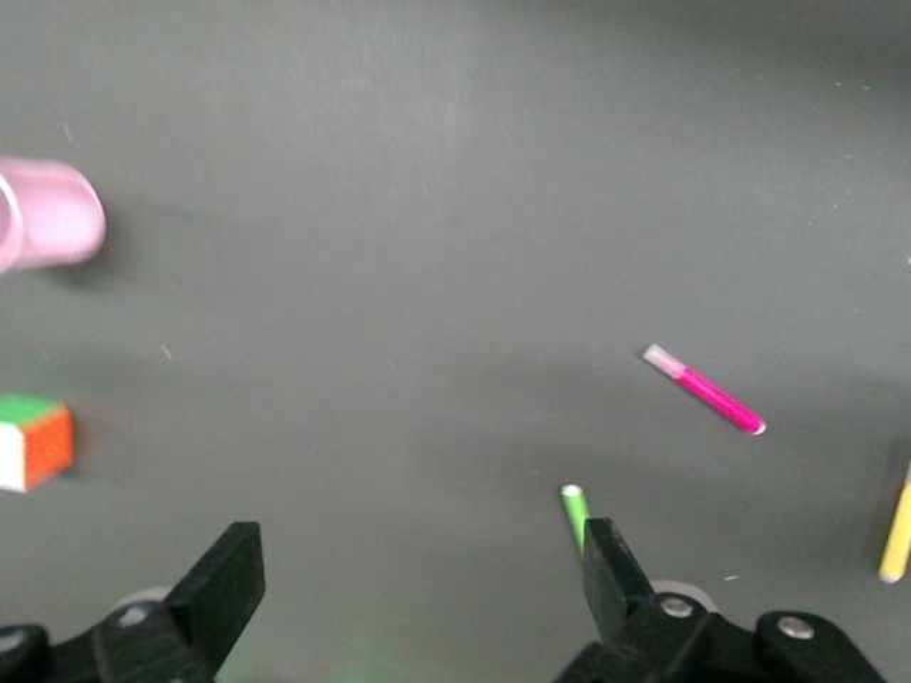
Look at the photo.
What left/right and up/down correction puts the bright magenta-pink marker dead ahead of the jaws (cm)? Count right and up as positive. (+21.6, +0.6)
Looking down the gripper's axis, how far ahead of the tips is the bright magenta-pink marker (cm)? 33.6
